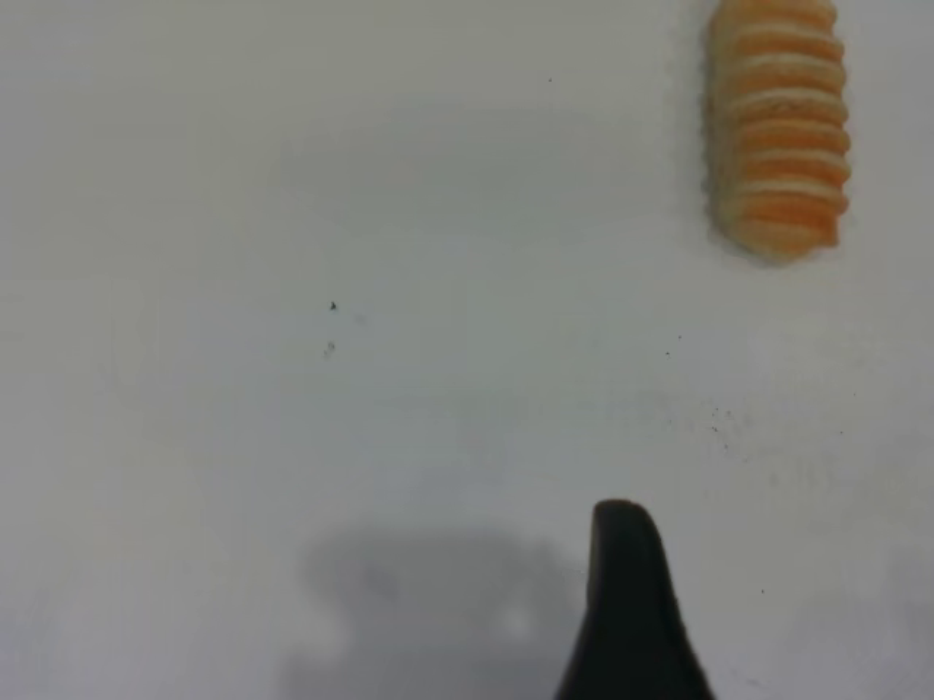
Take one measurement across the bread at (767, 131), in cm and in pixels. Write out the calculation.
Actual size ≈ 6.8 cm
Edge pixels: (705, 131), (847, 131)
Size in pixels = 847 - 705 = 142 px
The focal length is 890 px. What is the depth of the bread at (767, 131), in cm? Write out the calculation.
Depth = focal length × actual size / size in pixels = 890 × 6.8 / 142 = 42.6 cm
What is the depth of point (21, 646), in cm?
40.7
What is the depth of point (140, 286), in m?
0.44
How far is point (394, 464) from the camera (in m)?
0.42
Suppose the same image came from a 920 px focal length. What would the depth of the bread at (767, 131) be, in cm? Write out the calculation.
Depth = focal length × actual size / size in pixels = 920 × 6.8 / 142 = 44.1 cm
